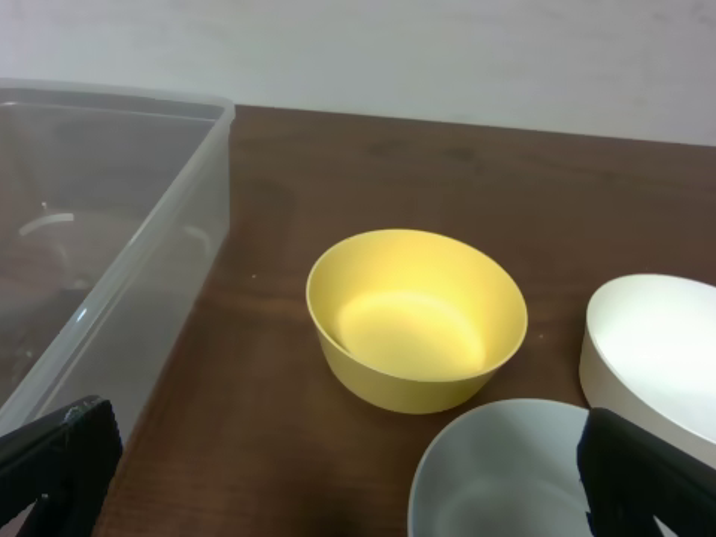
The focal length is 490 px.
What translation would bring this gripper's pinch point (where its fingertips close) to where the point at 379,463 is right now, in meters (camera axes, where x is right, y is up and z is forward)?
(0.014, -0.061, 0.142)

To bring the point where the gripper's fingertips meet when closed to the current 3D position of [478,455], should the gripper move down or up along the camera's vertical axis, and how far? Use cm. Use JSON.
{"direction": "down", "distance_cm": 5.3}

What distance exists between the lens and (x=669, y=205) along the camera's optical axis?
1.500 ft

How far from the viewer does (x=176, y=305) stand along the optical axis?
279mm

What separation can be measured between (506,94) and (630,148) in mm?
152

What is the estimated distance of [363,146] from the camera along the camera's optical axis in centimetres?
50.6

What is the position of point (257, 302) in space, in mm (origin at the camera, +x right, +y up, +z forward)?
(-66, -22, 316)

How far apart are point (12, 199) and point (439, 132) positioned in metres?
0.413

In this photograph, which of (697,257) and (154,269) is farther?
(697,257)

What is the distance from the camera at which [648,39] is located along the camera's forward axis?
1.647 ft

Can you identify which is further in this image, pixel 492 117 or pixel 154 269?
pixel 492 117

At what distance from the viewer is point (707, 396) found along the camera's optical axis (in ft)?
0.933

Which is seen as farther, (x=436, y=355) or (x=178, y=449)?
(x=436, y=355)

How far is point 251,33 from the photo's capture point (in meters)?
0.513

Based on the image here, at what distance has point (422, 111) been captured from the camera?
1.845 ft

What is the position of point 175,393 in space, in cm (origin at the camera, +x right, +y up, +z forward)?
(-9.9, -6.7, 25.7)

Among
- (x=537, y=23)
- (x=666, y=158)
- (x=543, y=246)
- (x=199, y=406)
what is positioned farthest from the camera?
(x=666, y=158)

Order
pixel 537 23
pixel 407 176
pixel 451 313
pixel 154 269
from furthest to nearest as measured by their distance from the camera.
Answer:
pixel 537 23 → pixel 407 176 → pixel 451 313 → pixel 154 269

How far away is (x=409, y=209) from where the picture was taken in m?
0.416

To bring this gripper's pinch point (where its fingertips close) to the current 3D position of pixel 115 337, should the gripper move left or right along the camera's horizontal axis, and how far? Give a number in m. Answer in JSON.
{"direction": "left", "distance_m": 0.097}

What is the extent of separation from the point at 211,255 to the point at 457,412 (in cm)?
19.4

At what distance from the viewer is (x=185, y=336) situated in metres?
0.288

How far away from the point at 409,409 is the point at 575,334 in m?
0.136

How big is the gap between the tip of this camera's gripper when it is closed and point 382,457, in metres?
0.156

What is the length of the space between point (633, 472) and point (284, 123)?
512 mm

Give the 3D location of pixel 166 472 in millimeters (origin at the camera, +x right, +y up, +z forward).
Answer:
(-90, -96, 224)

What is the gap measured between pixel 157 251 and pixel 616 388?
23.1 centimetres
